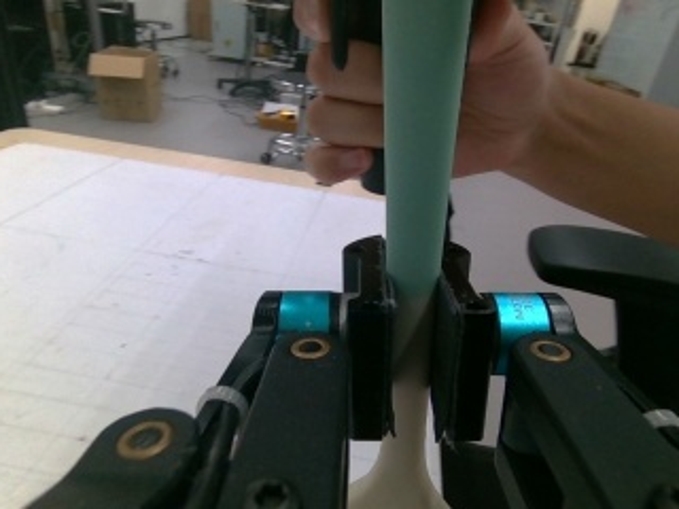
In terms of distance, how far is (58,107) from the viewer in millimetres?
2895

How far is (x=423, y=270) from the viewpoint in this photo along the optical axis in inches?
3.49

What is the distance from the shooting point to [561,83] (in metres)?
0.207

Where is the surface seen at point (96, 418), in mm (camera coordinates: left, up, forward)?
(128, -87, 247)

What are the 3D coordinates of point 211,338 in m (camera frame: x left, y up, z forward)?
(0.085, -0.056, 0.309)

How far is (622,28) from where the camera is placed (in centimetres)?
352.2

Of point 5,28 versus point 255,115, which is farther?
point 255,115

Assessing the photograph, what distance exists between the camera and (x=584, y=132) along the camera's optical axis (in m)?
0.216

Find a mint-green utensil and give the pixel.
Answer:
(421,149)

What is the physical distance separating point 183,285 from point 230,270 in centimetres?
4.0

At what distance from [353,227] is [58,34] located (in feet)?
13.243

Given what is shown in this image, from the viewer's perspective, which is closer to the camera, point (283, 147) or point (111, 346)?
point (111, 346)

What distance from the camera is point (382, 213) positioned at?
1.698 feet

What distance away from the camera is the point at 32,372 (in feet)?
0.883

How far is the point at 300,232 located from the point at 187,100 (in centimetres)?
336.4

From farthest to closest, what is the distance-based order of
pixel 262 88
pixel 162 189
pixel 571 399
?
1. pixel 262 88
2. pixel 162 189
3. pixel 571 399

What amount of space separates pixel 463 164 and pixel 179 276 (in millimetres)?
244

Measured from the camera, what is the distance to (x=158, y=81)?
2.970m
